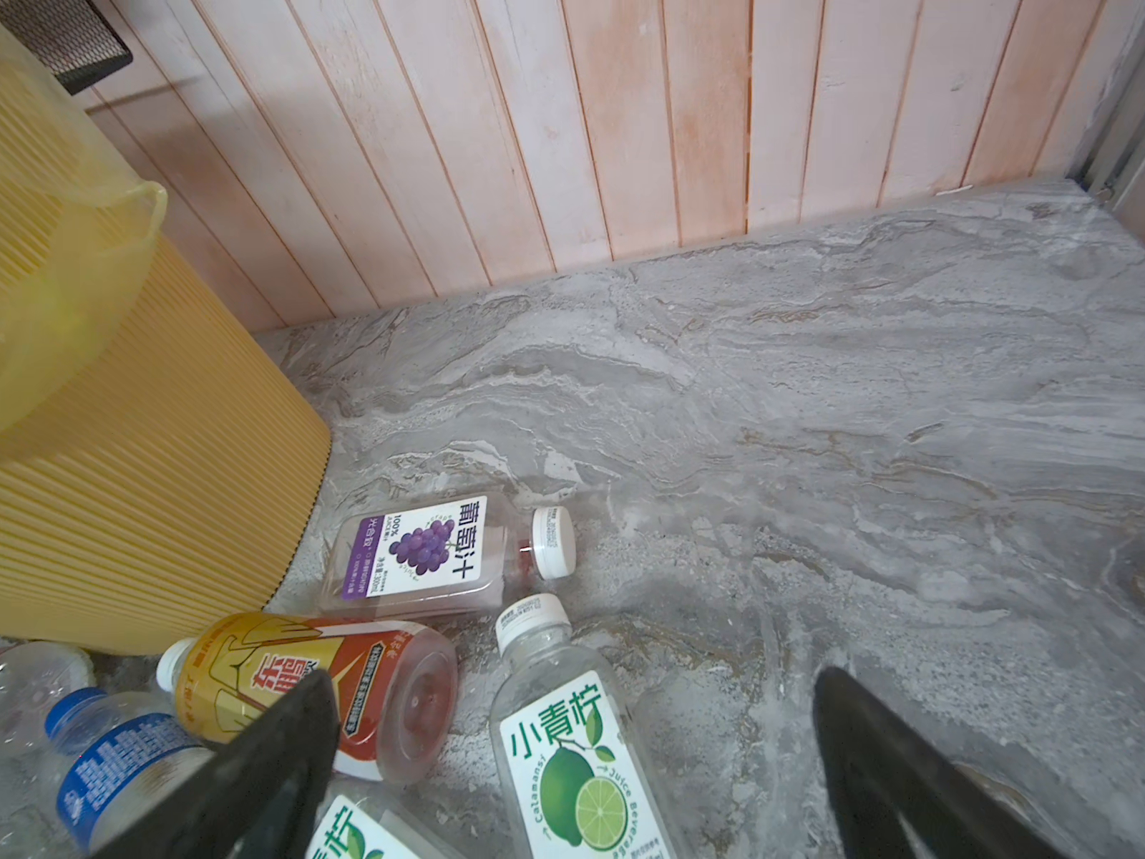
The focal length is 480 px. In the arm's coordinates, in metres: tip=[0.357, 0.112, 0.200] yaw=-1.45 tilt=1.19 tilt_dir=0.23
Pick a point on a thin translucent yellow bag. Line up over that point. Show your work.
Thin translucent yellow bag: at (41, 219)
Spot straight below the gripper: (674, 787)
Gap right in the picture ≈ -0.236 m
Gap up in the picture ≈ 0.191 m
Picture right, in the arm's axes = (cos(yaw), sin(yaw)) = (cos(-1.45), sin(-1.45)) = (0.121, -0.993)
Picture up, in the arm's axes = (-sin(yaw), cos(yaw)) = (0.993, 0.121)
Move = gap right × picture right + gap up × picture up = -0.236 × (0.121, -0.993) + 0.191 × (0.993, 0.121) = (0.161, 0.257) m
Target = tip + move = (0.357, 0.112) + (0.161, 0.257) = (0.518, 0.369) m
Length of the move = √(0.161² + 0.257²) = 0.303 m
Already lined up (within 0.02 m)? 0.303 ≥ 0.02, so no
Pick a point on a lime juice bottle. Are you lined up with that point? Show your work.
Lime juice bottle: at (575, 771)
Spot straight below the gripper: (674, 787)
Gap right in the picture ≈ -0.038 m
Gap up in the picture ≈ 0.004 m
Picture right, in the arm's axes = (cos(yaw), sin(yaw)) = (cos(-1.45), sin(-1.45)) = (0.121, -0.993)
Picture up, in the arm's axes = (-sin(yaw), cos(yaw)) = (0.993, 0.121)
Move = gap right × picture right + gap up × picture up = -0.038 × (0.121, -0.993) + 0.004 × (0.993, 0.121) = (-0.001, 0.038) m
Target = tip + move = (0.357, 0.112) + (-0.001, 0.038) = (0.356, 0.150) m
Length of the move = √((-0.001)² + 0.038²) = 0.038 m
Lined up (within 0.02 m)? 0.038 ≥ 0.02, so no
